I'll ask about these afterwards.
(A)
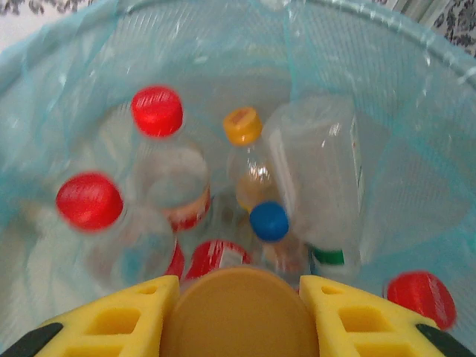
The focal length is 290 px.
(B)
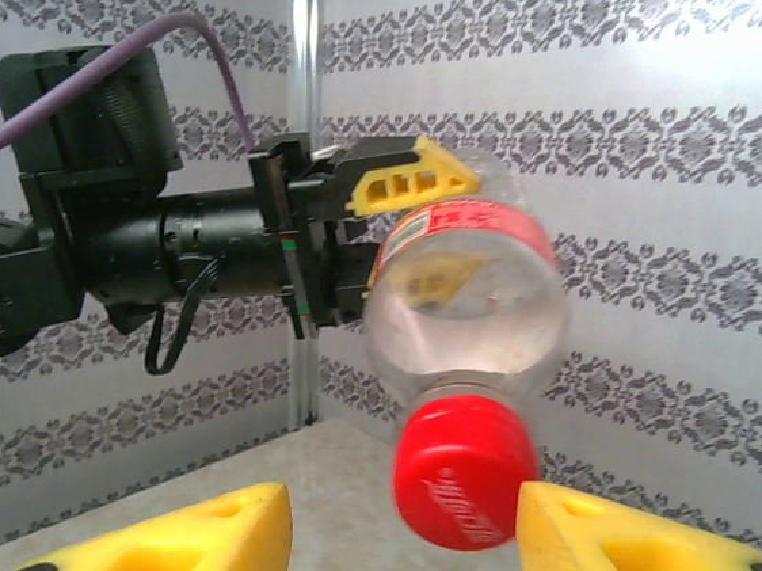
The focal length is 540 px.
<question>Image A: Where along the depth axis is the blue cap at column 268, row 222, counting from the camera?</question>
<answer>Approximately 22.6 centimetres</answer>
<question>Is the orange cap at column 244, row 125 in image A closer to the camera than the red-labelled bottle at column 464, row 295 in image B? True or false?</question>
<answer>False</answer>
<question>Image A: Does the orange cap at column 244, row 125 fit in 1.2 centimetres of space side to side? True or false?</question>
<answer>False</answer>
